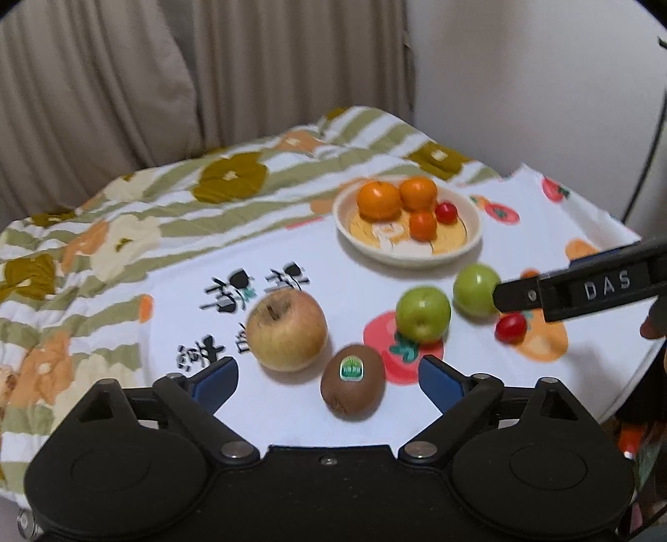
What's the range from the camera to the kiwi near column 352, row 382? It's roughly 22.7 cm from the lens.
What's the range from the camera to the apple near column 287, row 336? It's roughly 23.8 cm from the lens.
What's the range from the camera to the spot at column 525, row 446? It's roughly 5.4 cm from the lens.
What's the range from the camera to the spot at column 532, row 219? It's roughly 41.6 cm from the lens.
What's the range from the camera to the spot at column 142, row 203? It's roughly 89.8 cm from the lens.
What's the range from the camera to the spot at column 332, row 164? It's roughly 88.9 cm from the lens.
